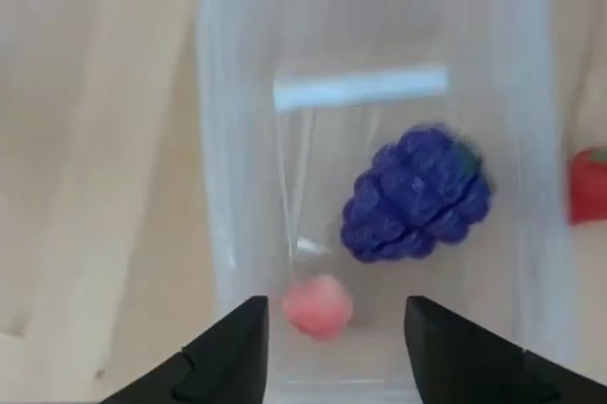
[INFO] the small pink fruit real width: 29 millimetres.
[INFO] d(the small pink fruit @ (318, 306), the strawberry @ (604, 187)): 123 millimetres.
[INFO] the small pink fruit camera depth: 180 millimetres.
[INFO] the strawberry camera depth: 169 millimetres.
